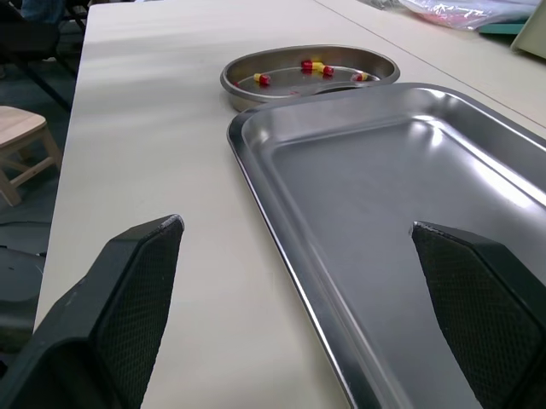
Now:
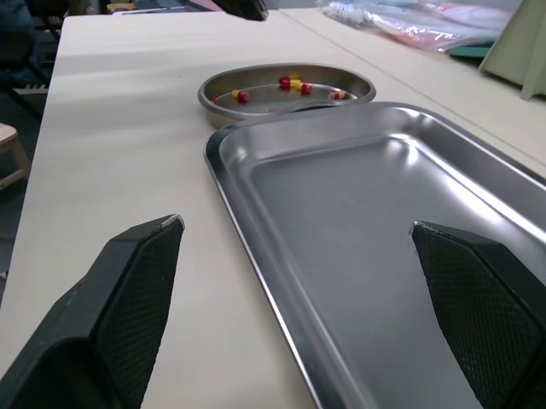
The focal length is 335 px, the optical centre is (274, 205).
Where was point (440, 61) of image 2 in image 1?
[469, 40]
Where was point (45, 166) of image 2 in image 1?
[76, 150]
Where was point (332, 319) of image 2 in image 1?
[353, 297]
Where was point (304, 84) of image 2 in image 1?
[326, 67]
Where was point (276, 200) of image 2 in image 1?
[298, 182]
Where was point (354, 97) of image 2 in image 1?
[377, 79]
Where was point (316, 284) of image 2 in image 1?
[337, 263]
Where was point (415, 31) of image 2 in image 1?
[442, 9]
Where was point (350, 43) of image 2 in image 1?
[373, 23]
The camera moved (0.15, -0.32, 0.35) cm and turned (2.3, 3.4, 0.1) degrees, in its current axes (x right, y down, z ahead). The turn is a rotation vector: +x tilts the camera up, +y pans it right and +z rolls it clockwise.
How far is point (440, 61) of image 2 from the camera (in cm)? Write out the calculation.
Match in image 1: (469, 40)
Lens distortion: small
With the camera's turn undone = (469, 40) rotated by (-2.3, -3.4, -0.1) degrees = (440, 61)
Parallax in x = 440 - 440 = 0 px, too small to triangulate
Estimated depth ≈ 49.1 cm
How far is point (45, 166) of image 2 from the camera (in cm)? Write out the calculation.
Match in image 1: (76, 150)
Lens distortion: small
With the camera's turn undone = (76, 150) rotated by (-2.3, -3.4, -0.1) degrees = (49, 162)
Parallax in x = 49 - 45 = 4 px, too small to triangulate
Estimated depth ≈ 25.1 cm
